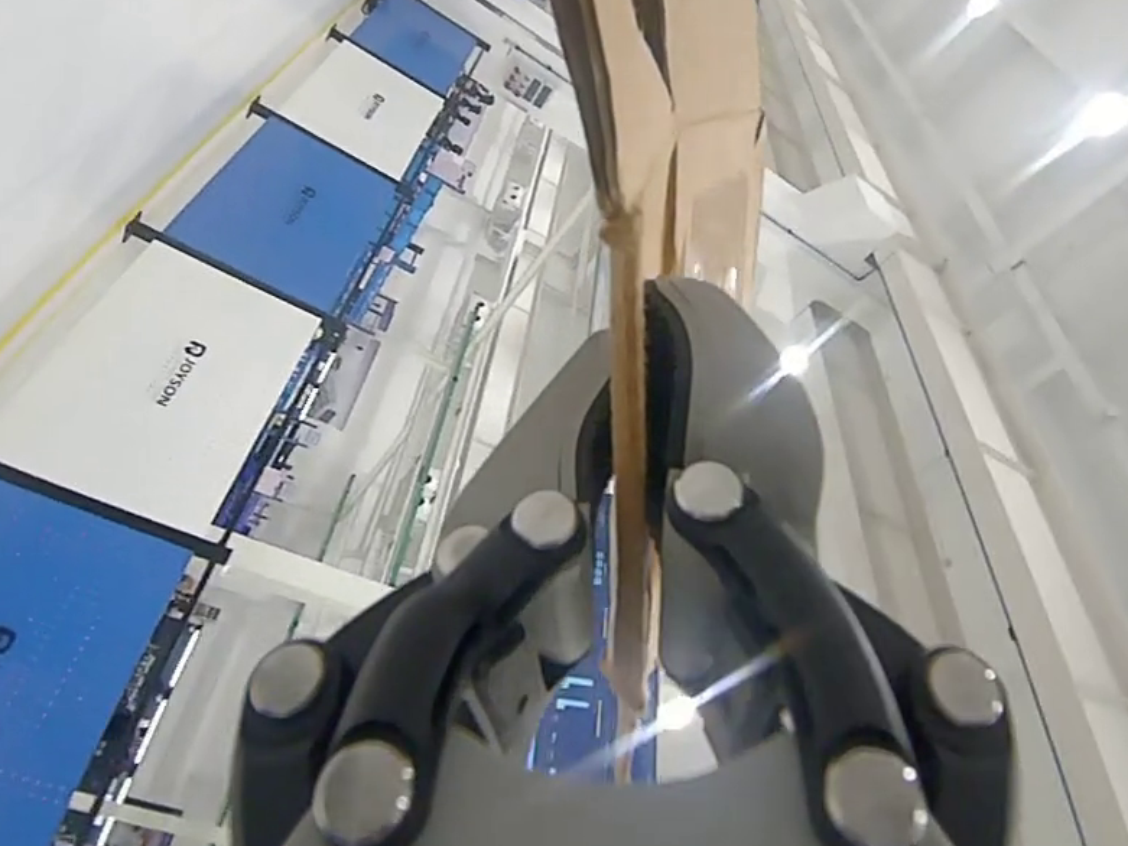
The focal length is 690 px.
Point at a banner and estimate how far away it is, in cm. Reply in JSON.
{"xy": [150, 404], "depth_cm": 321.9}
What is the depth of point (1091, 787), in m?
2.73
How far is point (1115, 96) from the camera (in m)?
3.96
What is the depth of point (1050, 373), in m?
3.93
